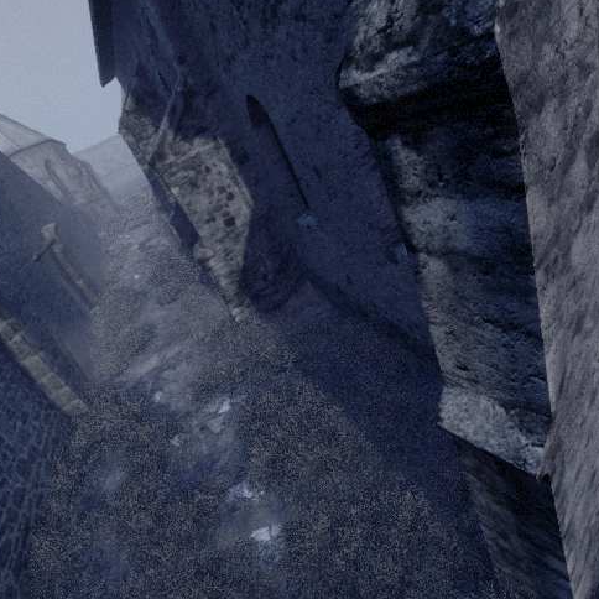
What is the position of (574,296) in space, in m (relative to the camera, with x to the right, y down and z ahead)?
(1.38, -0.02, 1.91)

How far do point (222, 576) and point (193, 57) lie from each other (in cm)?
742

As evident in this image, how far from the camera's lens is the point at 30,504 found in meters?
6.04

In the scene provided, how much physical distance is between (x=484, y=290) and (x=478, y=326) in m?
0.23

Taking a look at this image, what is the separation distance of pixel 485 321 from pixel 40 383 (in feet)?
28.5

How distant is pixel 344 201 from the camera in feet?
15.8

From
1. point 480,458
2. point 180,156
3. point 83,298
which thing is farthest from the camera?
point 83,298

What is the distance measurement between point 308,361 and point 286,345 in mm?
535

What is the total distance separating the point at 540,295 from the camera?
1.62 metres

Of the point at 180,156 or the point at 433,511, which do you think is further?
the point at 180,156

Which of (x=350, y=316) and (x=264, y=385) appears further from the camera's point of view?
(x=350, y=316)

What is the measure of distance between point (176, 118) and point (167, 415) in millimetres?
5343

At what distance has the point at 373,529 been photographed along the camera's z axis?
3.89m

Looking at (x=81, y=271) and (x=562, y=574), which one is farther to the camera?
(x=81, y=271)

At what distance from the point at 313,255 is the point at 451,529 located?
4.81 m

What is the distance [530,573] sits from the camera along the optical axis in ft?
9.06

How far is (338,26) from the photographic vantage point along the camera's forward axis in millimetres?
3079

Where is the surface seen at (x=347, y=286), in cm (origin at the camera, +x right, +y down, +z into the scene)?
(82, -23, 661)

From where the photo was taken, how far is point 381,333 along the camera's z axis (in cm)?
619

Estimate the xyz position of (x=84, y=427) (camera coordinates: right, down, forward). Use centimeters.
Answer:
(-397, 237, 770)

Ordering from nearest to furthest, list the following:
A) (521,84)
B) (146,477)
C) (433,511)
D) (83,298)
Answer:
1. (521,84)
2. (433,511)
3. (146,477)
4. (83,298)

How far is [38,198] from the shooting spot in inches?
616

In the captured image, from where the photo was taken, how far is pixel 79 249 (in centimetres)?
1698
